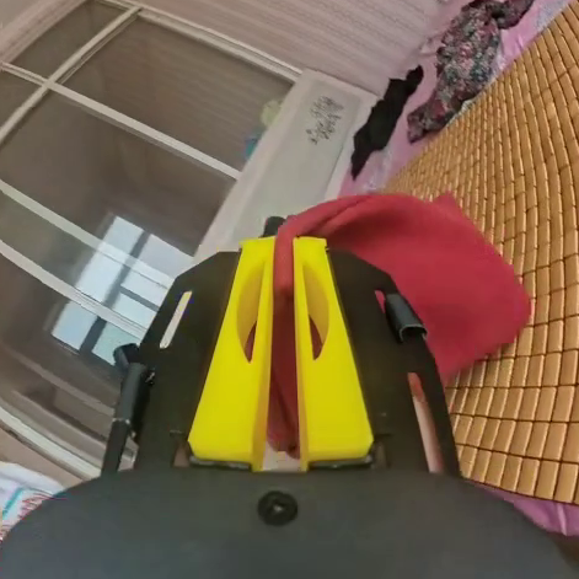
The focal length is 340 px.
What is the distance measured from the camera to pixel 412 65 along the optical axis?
161.3 centimetres

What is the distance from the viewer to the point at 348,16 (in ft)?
5.58

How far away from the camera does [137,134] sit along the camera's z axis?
1.88 meters

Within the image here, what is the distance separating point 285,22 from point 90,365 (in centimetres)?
246.1

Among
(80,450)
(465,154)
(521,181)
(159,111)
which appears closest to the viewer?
(521,181)

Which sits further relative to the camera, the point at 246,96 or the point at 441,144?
the point at 246,96

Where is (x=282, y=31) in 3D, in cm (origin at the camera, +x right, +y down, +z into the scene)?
(-4.0, -175.3, 194.2)

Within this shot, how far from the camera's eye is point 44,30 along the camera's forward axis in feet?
5.83

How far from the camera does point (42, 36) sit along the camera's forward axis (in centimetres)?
177.6

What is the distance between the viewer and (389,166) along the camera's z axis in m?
1.37

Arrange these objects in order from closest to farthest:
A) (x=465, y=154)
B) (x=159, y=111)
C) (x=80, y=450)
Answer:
1. (x=465, y=154)
2. (x=80, y=450)
3. (x=159, y=111)

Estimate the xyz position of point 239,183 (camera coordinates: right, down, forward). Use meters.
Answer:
(-0.278, -0.576, 1.824)

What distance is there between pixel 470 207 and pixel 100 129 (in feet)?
7.05

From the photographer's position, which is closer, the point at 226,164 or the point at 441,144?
the point at 441,144

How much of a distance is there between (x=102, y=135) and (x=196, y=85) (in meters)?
0.76

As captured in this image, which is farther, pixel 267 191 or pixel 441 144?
pixel 267 191

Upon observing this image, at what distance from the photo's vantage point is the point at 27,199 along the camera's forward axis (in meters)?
1.67

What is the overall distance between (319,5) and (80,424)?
284.7cm

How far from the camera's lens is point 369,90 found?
215.8 cm

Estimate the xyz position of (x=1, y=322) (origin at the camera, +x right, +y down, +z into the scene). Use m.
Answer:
(-1.628, 0.251, 1.572)

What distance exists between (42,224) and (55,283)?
1.230 ft

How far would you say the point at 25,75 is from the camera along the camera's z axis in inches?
66.87

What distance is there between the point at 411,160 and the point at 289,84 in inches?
63.32
